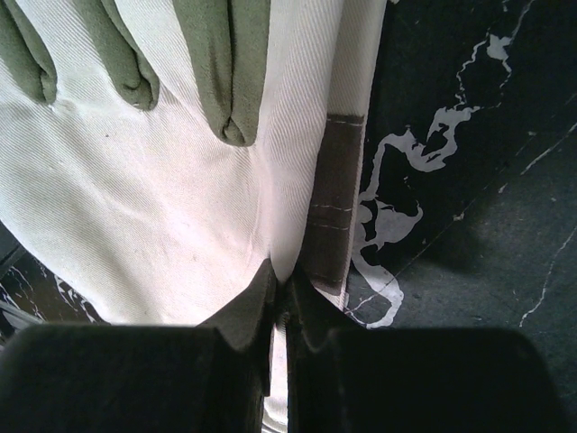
Input: What is the distance between the camera and the surface at (21, 23)? Tell me briefly.
Output: Looks like 122 mm.
Input: Okay, the surface at (16, 103) versus the surface at (270, 69): which one's closer to the camera? Tell me briefly.
Output: Looks like the surface at (270, 69).
Input: So how far away from us is the surface at (204, 271) in this picture? Answer in a sentence.
Output: The camera is 172 mm from the surface at (204, 271).
Input: which is deeper the surface at (238, 124) or the surface at (264, 334)
Answer in a sentence.
Output: It would be the surface at (238, 124).
Input: Determine whether the surface at (18, 411) is located at a distance greater than 60 mm from the camera. Answer yes or no.
Output: No.
Input: Give the 3D distance separating the surface at (270, 69) and the surface at (16, 103). Tell me briefly.
Output: Roughly 113 mm.
Input: If you stretched a string from the surface at (264, 334) straight to the surface at (18, 411), how long would it be? Tell me briefly.
Output: About 47 mm apart.
